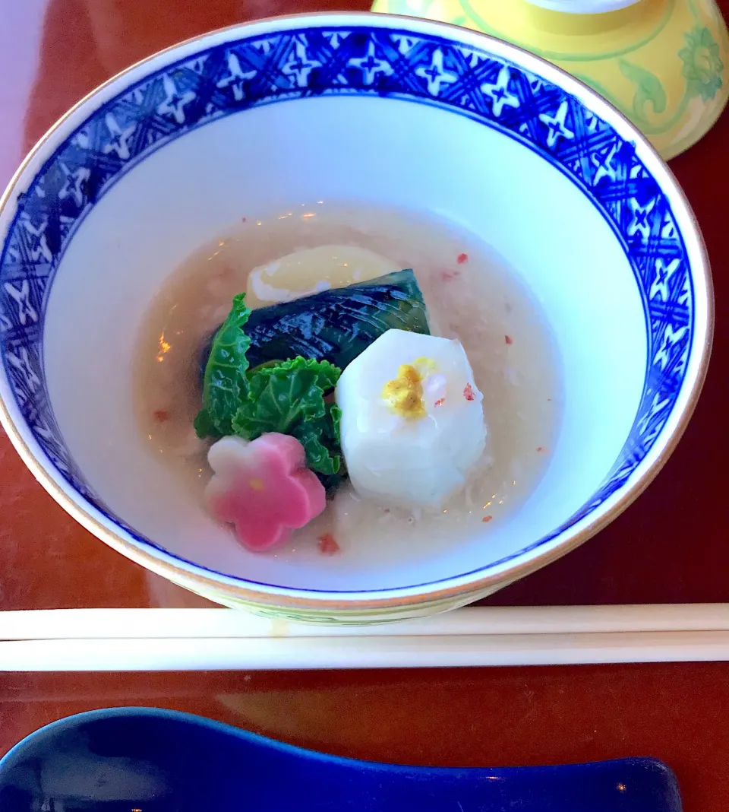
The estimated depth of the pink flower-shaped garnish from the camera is 21.7 cm.
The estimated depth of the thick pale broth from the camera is 26.3 cm.
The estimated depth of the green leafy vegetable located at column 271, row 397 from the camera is 21.9 cm.
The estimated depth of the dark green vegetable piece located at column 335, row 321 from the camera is 24.0 cm.
